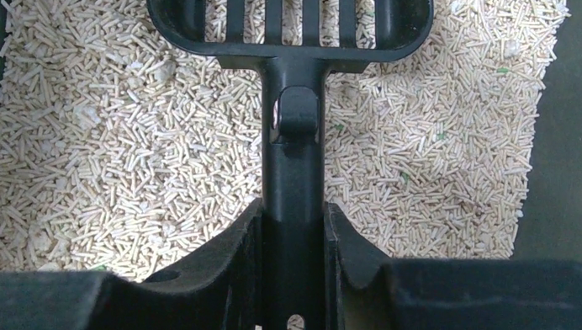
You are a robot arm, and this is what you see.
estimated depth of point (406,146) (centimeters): 16.7
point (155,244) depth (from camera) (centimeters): 15.1
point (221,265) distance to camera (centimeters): 8.5
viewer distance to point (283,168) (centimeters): 12.1
